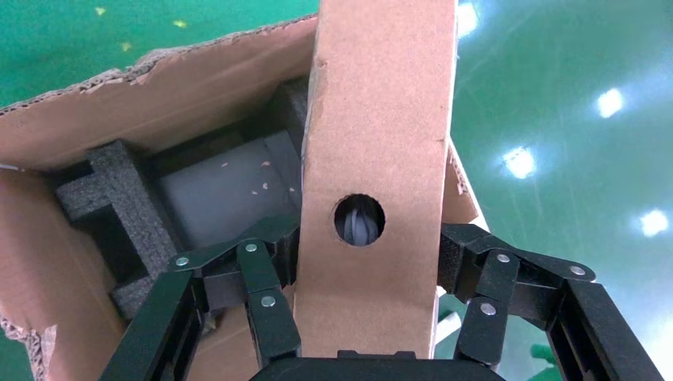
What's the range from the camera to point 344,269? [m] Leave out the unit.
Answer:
0.122
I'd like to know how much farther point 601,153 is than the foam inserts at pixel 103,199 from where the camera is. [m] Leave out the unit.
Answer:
0.325
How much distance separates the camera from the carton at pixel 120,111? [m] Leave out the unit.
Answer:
0.331
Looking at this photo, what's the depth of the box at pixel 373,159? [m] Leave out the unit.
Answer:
0.121
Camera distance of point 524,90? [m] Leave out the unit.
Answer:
0.667
